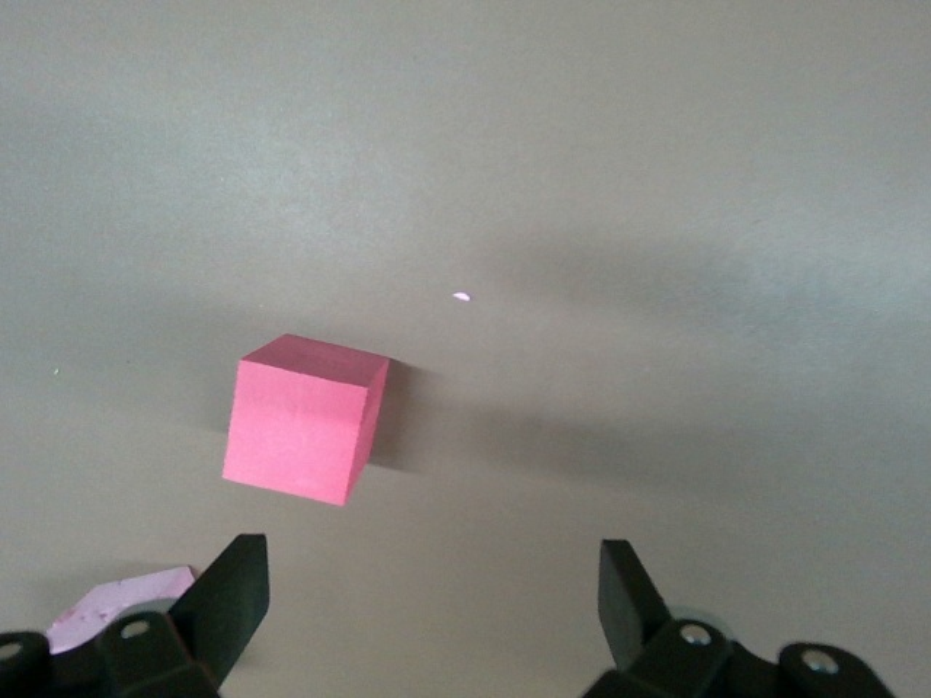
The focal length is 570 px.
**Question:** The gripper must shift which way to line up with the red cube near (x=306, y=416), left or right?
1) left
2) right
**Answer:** 1) left

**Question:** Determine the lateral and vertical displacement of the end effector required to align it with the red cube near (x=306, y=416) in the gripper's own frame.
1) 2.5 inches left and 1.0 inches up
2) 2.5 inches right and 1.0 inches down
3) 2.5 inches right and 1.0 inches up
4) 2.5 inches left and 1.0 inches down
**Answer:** 1) 2.5 inches left and 1.0 inches up

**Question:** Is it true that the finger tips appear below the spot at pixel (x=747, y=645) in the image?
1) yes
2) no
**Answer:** 2) no

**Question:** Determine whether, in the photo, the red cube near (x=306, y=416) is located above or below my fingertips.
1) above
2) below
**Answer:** 1) above

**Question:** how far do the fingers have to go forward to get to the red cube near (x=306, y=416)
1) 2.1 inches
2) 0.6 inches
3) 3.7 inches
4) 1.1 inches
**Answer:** 3) 3.7 inches

